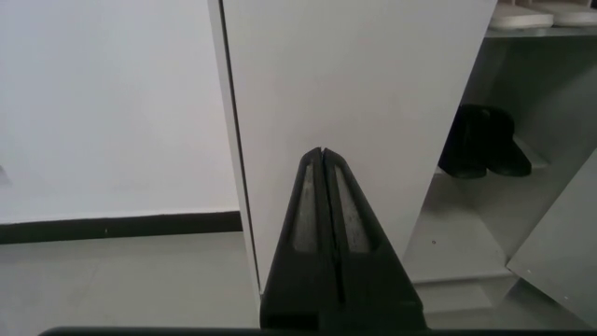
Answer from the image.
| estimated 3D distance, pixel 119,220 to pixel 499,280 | 33.4 inches |
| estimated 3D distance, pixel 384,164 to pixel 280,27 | 7.6 inches |
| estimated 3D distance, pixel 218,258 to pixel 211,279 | 2.1 inches |
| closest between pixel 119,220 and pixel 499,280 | pixel 499,280 |
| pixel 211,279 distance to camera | 27.1 inches |
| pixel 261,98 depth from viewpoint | 11.0 inches |
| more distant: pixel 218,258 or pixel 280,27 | pixel 218,258 |
